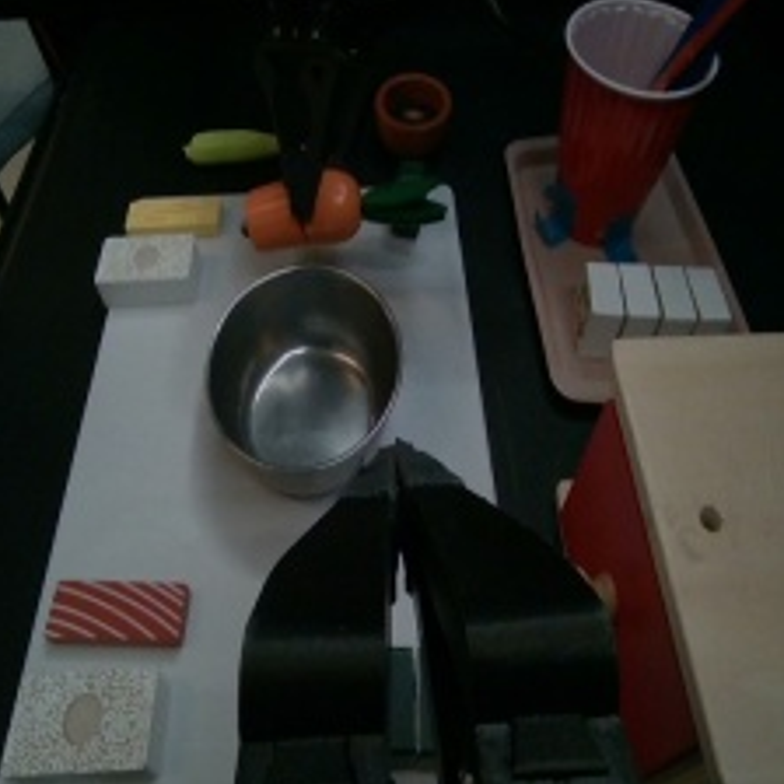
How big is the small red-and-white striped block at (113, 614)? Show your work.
Real size ≈ 7.4 cm
Edges: (50, 614), (187, 614)
Size in the image = 187 − 50 = 137 px
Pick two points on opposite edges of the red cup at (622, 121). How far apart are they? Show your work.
Real size ≈ 7.7 cm
Edges: (561, 116), (679, 126)
Size in the image = √((679 − 561)² + (126 − 116)²) = 118 px
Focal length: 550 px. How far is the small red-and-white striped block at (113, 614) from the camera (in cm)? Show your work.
Depth = focal length × real size ÷ size in the image = 550 × 7.4 ÷ 137 = 29.7 cm
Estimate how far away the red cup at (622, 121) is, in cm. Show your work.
Depth = focal length × real size ÷ size in the image = 550 × 7.7 ÷ 118 = 35.9 cm
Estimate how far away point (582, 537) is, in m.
0.296
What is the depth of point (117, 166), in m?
0.498
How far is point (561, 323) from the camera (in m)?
0.402
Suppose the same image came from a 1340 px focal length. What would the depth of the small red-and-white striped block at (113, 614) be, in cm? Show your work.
Depth = focal length × real size ÷ size in the image = 1340 × 7.4 ÷ 137 = 72.4 cm
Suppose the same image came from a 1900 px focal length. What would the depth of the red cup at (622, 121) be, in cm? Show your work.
Depth = focal length × real size ÷ size in the image = 1900 × 7.7 ÷ 118 = 124.0 cm
